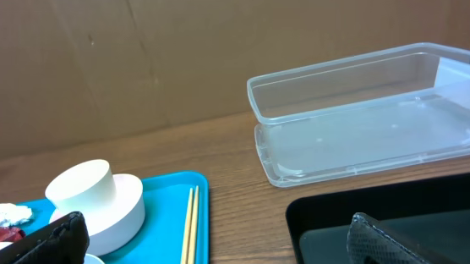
Which side would I find the black tray at 424,198 on relative to my fingers, left or right? Format: JSON
Answer: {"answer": "right"}
Which side would I find the small white cup at 80,191 on relative to my fingers, left or right? Format: JSON
Answer: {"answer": "left"}
Tell me how much farther the gripper must advance to line up with the black tray at 424,198. [inches] Format: JSON
Answer: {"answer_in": 6.2}
